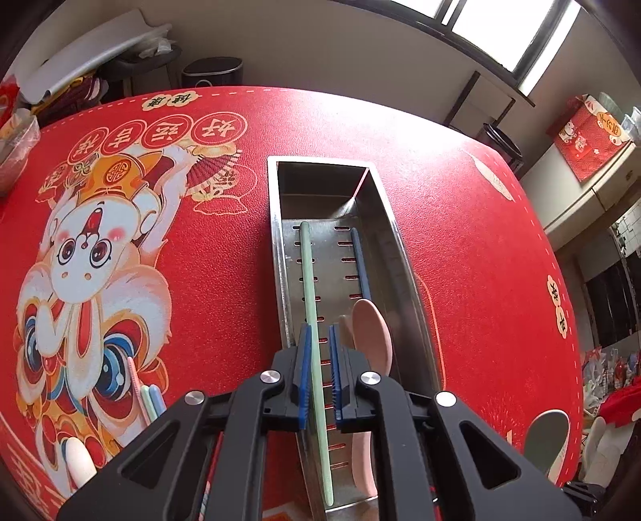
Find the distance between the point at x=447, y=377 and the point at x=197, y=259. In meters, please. 0.229 m
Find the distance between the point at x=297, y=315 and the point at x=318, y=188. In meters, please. 0.118 m
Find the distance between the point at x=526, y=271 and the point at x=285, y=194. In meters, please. 0.348 m
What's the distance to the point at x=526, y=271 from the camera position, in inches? 10.6 in
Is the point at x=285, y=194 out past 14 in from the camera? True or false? False
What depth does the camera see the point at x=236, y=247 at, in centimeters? 18.9 cm
